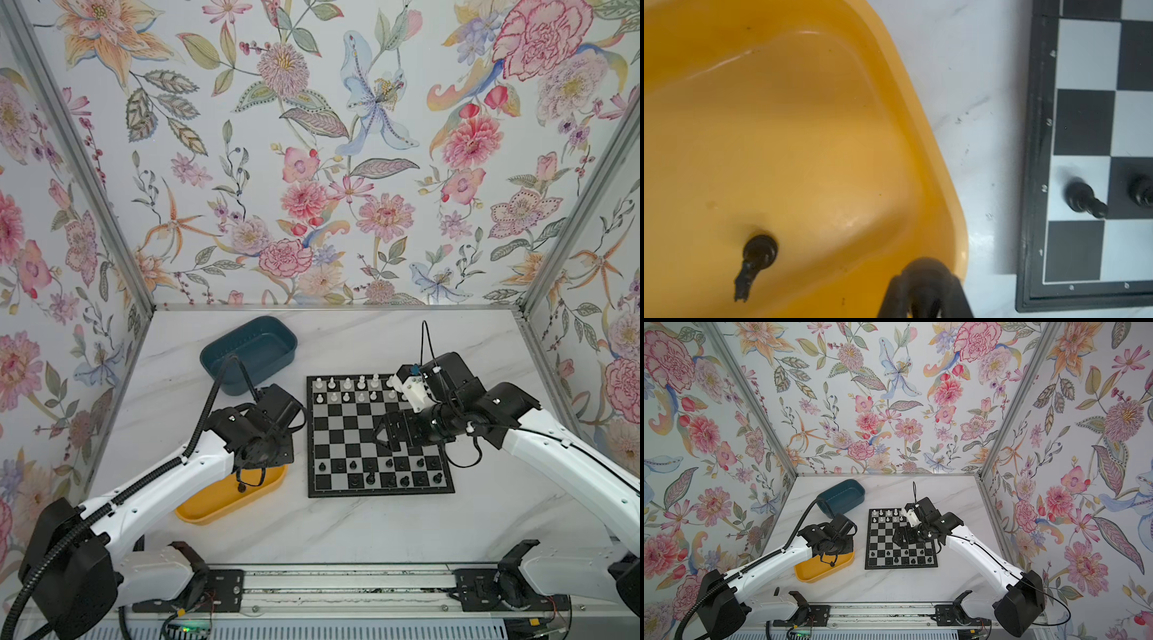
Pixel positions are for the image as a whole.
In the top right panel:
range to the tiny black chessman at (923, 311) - 0.090 m
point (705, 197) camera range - 0.199 m
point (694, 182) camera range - 0.197 m
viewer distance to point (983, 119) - 0.197 m
